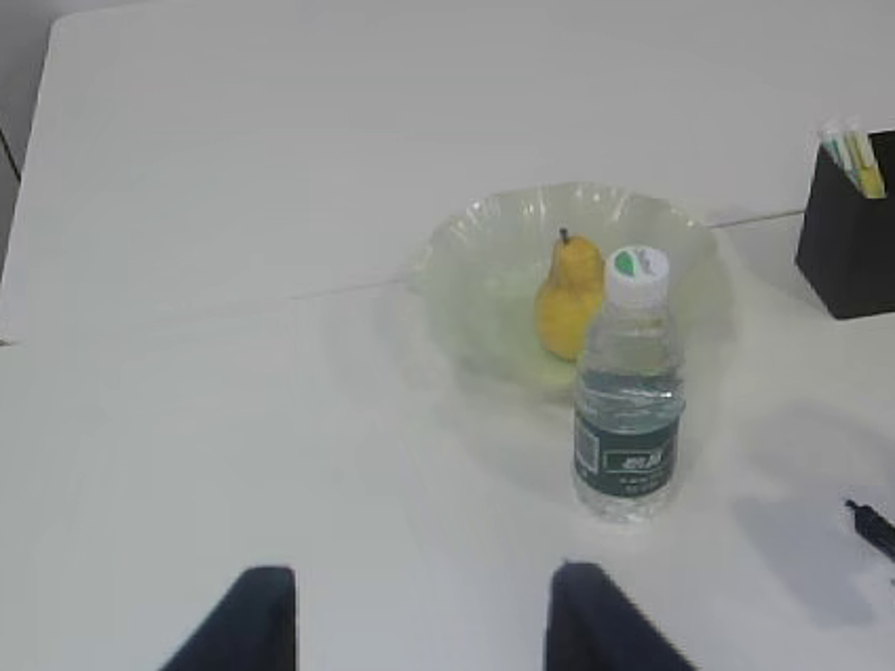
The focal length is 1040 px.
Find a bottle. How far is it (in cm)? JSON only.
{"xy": [632, 391], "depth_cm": 54.7}
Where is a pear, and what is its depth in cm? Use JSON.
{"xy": [570, 296], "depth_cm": 68.7}
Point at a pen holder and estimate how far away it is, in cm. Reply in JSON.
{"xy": [870, 254], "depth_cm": 69.2}
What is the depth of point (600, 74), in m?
1.02
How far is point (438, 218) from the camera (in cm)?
87.1
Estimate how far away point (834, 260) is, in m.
0.72
